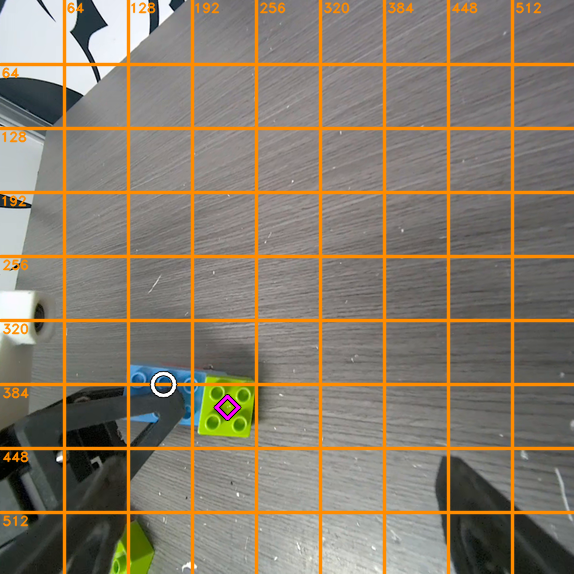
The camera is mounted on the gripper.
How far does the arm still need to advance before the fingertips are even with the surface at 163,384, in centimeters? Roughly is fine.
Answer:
9
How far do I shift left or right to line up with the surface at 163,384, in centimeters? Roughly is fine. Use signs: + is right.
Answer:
-8
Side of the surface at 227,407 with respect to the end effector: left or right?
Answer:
left
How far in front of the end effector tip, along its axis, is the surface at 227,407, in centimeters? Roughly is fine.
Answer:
8
